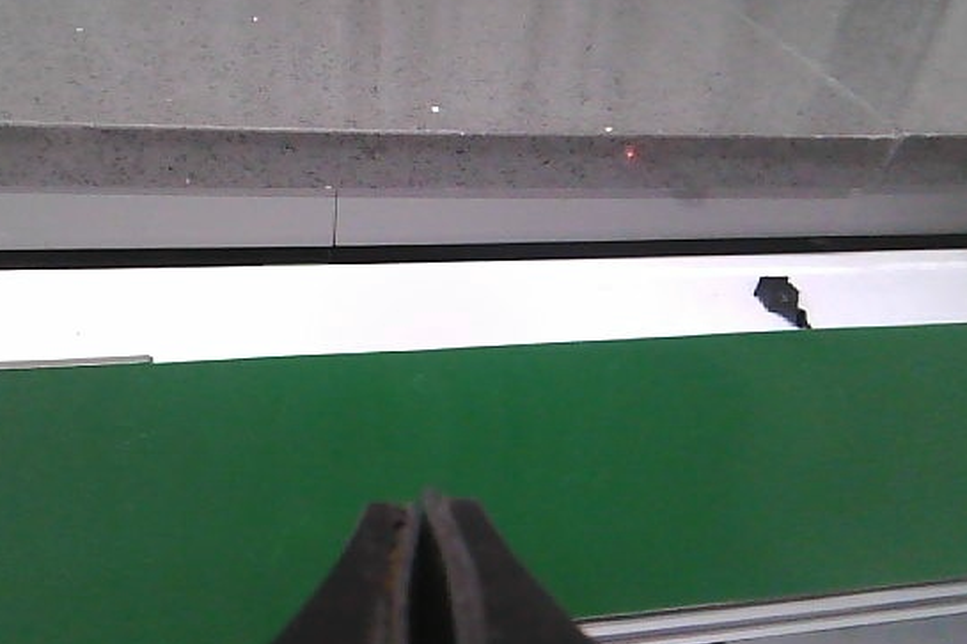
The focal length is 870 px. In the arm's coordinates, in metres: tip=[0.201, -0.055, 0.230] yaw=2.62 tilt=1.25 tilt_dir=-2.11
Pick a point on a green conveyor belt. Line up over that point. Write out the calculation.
Green conveyor belt: at (135, 517)
Going straight down, the gripper lands: below the image
Error right in the image ≈ -0.086 m
Error up in the image ≈ 0.144 m
Image right, in the arm's axes = (cos(yaw), sin(yaw)) = (cos(2.62), sin(2.62)) = (-0.867, 0.498)
Image up, in the arm's axes = (-sin(yaw), cos(yaw)) = (-0.498, -0.867)
Move = error right * image right + error up * image up = -0.086 * (-0.867, 0.498) + 0.144 * (-0.498, -0.867) = (0.003, -0.168) m
Goal = tip + move = (0.201, -0.055) + (0.003, -0.168) = (0.204, -0.223) m
Distance to move = sqrt(0.003^2 + (-0.168)^2) = 0.168 m
Lined up already (within 0.02 m)? 0.168 >= 0.02, so no
